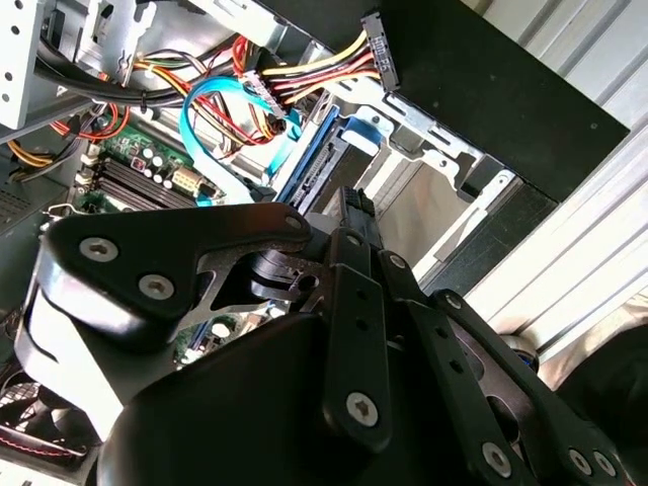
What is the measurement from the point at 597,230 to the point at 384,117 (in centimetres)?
30.0

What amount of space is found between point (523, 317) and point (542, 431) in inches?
14.75

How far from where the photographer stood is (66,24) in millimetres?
289

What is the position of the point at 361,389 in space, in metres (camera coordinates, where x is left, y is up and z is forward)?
(-0.007, -0.025, 0.068)

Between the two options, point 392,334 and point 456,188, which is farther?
point 456,188

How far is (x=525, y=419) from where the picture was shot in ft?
0.299

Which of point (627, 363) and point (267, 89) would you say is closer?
point (267, 89)

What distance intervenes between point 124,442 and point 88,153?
333 mm

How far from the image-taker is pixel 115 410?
64mm

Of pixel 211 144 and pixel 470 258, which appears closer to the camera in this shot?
pixel 470 258

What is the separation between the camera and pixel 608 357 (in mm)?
667

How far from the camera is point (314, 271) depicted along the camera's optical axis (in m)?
0.115

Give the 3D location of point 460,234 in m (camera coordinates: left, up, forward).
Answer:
(-0.062, 0.003, 0.181)

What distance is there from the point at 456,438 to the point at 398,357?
0.025 meters

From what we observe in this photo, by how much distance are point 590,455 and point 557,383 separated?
0.766m

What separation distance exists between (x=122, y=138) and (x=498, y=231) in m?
0.300

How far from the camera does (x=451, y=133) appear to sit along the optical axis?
15.9cm

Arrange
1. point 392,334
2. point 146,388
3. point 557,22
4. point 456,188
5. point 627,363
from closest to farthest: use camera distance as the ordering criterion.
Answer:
point 146,388 → point 392,334 → point 456,188 → point 557,22 → point 627,363

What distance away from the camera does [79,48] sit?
25.3 cm

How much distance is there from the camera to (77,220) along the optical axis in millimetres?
76

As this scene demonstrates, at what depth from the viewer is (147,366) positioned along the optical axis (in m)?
0.070

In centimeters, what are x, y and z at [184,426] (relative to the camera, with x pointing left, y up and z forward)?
(1.9, -2.6, 5.6)

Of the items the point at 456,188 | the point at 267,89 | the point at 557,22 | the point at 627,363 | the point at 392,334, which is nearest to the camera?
the point at 392,334
